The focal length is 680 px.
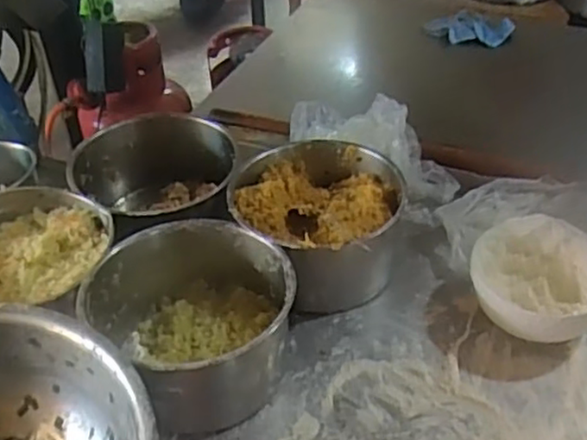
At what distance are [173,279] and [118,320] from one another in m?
0.077

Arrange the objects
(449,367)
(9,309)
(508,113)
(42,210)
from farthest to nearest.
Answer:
1. (508,113)
2. (42,210)
3. (449,367)
4. (9,309)

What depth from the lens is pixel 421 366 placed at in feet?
2.468

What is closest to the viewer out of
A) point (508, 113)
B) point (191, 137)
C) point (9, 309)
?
point (9, 309)

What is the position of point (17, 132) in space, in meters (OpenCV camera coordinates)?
(-0.445, -0.142, 1.119)

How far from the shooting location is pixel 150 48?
174.9cm

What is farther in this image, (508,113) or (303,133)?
(508,113)

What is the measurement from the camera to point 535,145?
8.094 ft

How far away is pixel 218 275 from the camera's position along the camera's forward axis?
0.821 metres

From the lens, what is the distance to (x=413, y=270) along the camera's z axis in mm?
881

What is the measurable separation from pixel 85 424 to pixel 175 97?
4.086 ft

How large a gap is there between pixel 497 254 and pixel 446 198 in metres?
0.177

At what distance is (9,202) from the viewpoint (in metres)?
0.826

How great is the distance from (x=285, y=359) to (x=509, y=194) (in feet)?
1.335

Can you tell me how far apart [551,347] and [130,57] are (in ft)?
4.263

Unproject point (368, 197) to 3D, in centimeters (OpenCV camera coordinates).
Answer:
(9.3, -2.9, 84.7)

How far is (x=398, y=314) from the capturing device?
2.686ft

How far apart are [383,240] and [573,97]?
1.831 meters

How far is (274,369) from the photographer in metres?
0.731

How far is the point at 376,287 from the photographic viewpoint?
2.767ft

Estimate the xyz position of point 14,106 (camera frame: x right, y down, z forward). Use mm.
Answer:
(-446, -182, 1108)

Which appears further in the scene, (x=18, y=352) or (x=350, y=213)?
(x=350, y=213)

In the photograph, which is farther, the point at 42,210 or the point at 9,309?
the point at 42,210
